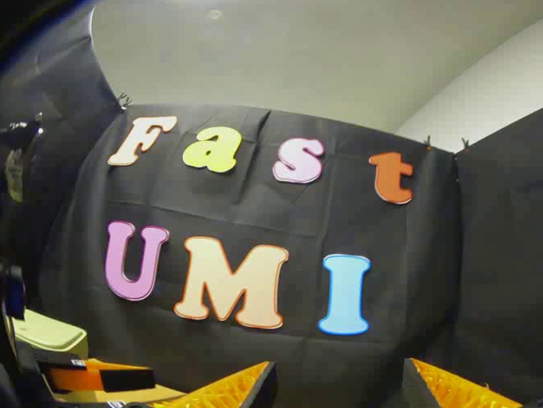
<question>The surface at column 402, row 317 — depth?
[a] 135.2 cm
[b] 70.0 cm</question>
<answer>b</answer>
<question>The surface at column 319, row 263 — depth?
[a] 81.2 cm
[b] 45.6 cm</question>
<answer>a</answer>
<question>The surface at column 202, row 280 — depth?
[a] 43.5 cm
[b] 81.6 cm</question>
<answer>b</answer>
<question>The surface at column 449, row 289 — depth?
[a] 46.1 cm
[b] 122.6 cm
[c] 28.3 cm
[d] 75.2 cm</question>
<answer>d</answer>
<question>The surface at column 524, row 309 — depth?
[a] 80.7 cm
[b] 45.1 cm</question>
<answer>b</answer>
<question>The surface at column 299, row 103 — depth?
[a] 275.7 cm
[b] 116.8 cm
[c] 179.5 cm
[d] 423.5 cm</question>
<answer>a</answer>
